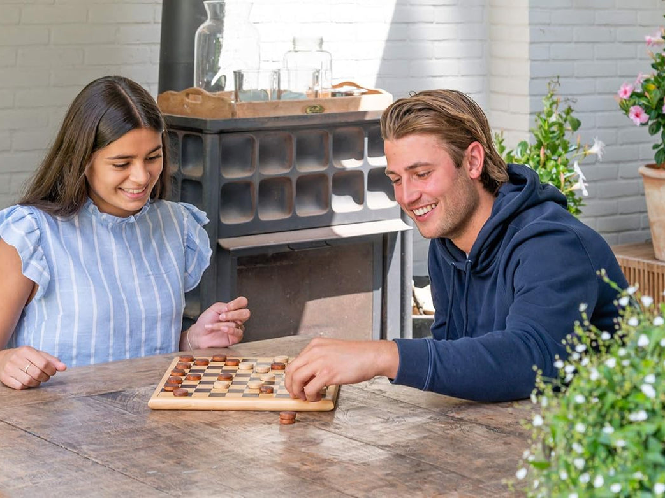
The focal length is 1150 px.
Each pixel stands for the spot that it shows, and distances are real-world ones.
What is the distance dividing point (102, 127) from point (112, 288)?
0.37 meters

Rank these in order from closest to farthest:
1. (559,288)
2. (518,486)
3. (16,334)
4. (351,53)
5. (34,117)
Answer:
(518,486) → (559,288) → (16,334) → (34,117) → (351,53)

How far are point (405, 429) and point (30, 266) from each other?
3.30 feet

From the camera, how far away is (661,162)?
16.2 ft

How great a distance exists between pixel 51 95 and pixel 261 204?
91 cm

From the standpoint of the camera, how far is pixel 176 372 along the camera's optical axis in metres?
2.23

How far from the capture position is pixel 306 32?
4.85 m

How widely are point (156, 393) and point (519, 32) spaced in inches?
145

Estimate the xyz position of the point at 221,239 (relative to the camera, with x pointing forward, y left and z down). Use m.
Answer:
(3.71, 0.36, -0.03)

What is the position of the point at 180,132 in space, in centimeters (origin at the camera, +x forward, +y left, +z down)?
(380, 50, -38)

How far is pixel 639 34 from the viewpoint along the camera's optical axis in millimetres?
5573

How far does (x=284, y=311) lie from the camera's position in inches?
156

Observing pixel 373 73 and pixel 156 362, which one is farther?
pixel 373 73

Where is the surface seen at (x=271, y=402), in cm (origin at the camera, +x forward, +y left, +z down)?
(202, 11, 27)

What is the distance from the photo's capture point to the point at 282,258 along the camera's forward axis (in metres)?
3.94

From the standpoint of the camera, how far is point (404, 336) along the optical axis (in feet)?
13.9

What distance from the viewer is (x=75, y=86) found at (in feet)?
13.8

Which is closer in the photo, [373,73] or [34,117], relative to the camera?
[34,117]

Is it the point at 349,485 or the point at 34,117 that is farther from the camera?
the point at 34,117

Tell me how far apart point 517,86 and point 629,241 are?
1.00 m

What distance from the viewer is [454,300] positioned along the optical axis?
8.12 ft

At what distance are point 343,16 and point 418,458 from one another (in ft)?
11.4

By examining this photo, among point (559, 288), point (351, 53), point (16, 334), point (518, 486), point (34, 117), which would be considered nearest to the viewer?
point (518, 486)
